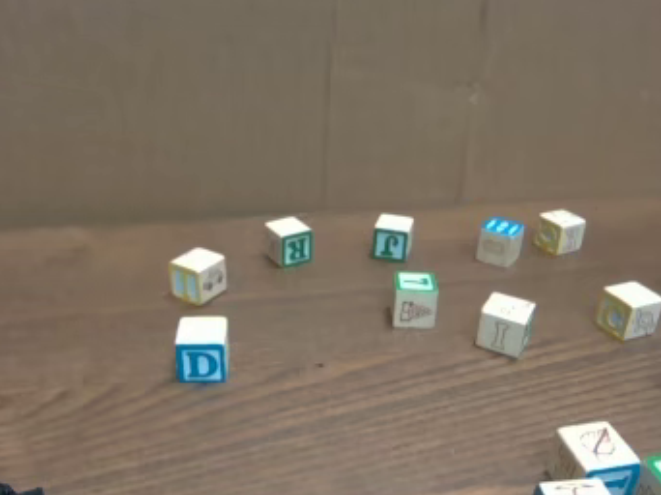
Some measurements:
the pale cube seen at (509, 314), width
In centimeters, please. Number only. 3.4
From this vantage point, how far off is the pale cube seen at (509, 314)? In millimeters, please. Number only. 418
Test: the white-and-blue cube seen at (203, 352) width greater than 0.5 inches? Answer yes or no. yes
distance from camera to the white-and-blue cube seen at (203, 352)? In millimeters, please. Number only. 379
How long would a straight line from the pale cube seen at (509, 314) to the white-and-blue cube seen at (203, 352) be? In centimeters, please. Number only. 20.0
